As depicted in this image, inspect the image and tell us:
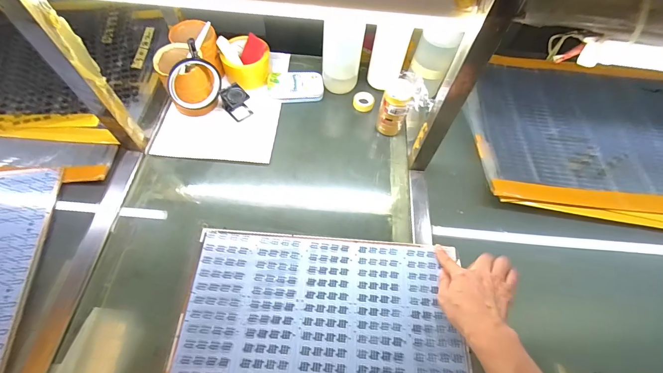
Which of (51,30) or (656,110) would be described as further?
(656,110)

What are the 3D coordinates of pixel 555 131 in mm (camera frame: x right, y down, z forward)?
(462, -114, 638)

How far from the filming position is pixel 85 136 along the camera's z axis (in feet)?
1.839

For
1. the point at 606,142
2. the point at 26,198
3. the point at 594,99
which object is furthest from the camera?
the point at 594,99

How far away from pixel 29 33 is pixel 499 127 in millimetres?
743

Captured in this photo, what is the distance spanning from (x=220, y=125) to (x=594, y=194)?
2.329ft

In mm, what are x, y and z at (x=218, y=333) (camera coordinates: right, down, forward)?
(-152, 198, 417)

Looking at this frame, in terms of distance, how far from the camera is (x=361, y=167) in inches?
22.11

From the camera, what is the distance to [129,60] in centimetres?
65.7

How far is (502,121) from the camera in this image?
2.087ft

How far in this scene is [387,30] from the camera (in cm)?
57.6

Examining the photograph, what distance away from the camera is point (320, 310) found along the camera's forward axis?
0.438 meters

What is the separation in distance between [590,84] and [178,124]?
2.965 feet

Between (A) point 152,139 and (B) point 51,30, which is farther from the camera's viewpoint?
(A) point 152,139

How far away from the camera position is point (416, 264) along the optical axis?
47.8cm

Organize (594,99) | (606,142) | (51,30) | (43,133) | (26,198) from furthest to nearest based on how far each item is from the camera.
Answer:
(594,99)
(606,142)
(43,133)
(26,198)
(51,30)

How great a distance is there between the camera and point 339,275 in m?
0.463

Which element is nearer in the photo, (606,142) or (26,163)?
(26,163)

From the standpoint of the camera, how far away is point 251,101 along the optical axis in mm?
616

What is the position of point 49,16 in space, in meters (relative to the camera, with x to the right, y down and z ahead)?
(-0.317, -0.191, 0.347)

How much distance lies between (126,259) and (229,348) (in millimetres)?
213

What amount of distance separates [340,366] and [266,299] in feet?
0.441

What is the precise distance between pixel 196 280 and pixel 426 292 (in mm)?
336
